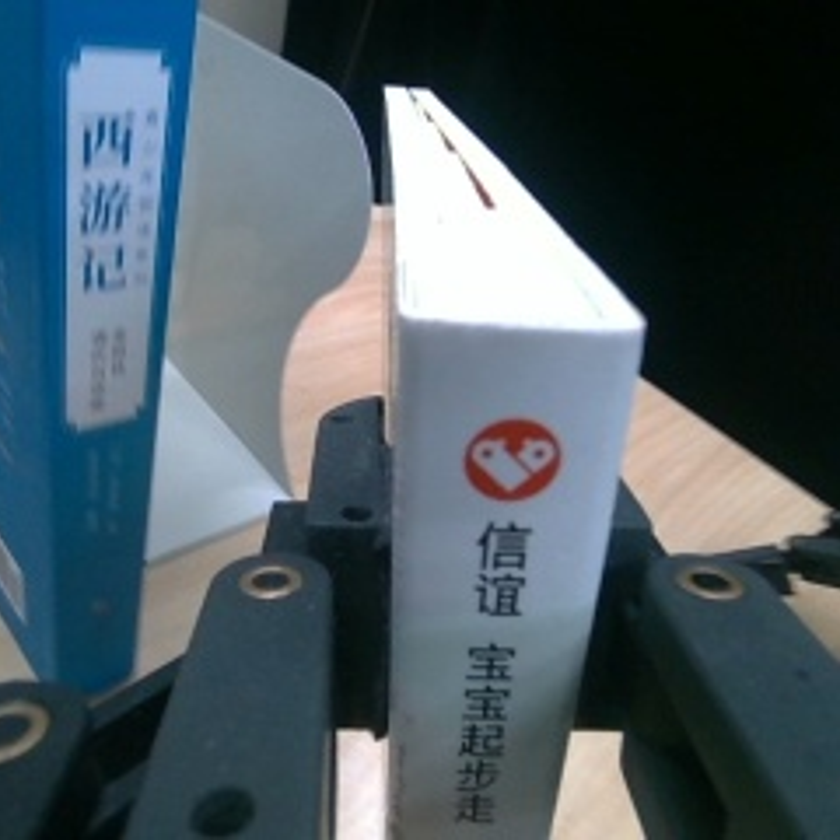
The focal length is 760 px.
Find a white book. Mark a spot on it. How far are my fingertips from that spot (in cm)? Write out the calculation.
Where the fingertips would meet: pixel (430, 470), depth ≈ 11.4 cm
White book: pixel (516, 341), depth ≈ 5.8 cm
Ahead = object depth - fingertip depth = 5.8 - 11.4 = -5.6 cm
Right of the fingertips ≈ 0.2 cm
Down from the fingertips ≈ -1.3 cm
Total distance = sqrt(ahead^2 + right^2 + down^2) = sqrt((-5.6)^2 + 0.2^2 + (-1.3)^2) = 5.8 cm
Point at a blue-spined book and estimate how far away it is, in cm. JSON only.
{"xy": [5, 106], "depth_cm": 14.2}
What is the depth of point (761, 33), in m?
1.059
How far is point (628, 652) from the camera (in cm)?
7.7
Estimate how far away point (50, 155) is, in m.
0.136
